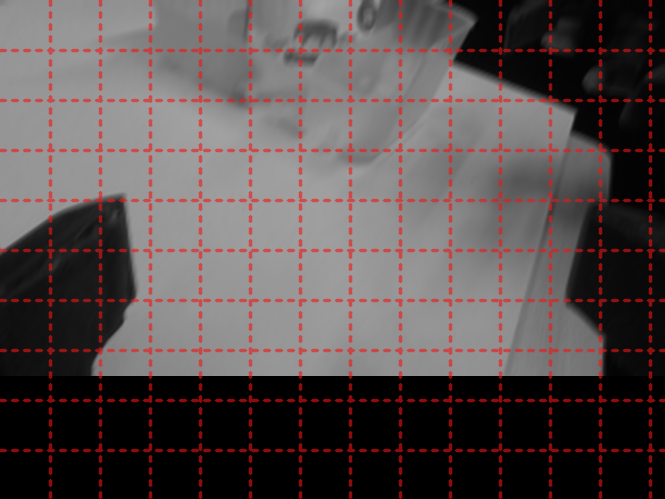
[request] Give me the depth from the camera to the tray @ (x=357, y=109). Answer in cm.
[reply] 29.6
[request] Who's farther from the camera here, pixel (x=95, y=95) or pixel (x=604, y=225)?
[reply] pixel (x=95, y=95)
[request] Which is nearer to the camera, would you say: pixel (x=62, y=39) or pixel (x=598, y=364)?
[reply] pixel (x=598, y=364)
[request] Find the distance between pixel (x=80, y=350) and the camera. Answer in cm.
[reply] 7.0
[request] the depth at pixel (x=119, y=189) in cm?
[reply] 24.3
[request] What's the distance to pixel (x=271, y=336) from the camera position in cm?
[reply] 19.6
